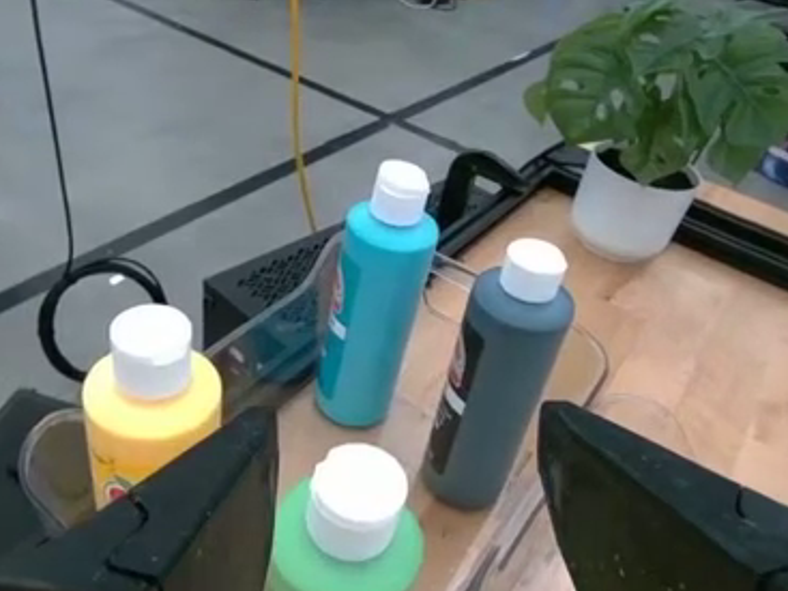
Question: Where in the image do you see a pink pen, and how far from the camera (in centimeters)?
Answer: I can't find the pink pen in this picture.

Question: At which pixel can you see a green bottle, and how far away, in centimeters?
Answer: 344,553, 20 cm

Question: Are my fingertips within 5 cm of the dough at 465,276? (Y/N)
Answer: This photo doesn't show any dough.

